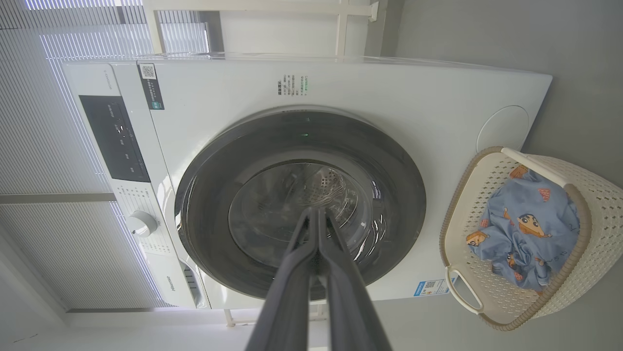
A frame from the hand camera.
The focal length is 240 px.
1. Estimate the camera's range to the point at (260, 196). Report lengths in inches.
18.6
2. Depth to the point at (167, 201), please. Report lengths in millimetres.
442
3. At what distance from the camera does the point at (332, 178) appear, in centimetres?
48.6
